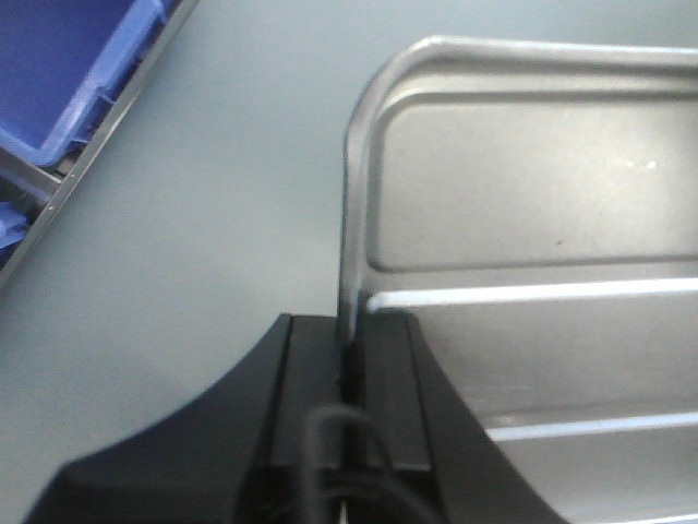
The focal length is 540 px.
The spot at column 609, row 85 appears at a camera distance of 0.121m.
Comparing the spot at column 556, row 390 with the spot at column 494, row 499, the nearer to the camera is the spot at column 494, row 499.
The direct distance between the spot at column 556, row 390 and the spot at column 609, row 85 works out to 0.082m.
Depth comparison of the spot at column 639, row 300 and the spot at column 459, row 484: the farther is the spot at column 639, row 300.
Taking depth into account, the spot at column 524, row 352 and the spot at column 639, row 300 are 0.033m apart.
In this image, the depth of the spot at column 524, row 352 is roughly 0.144m.
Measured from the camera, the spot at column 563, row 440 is 0.155m away.
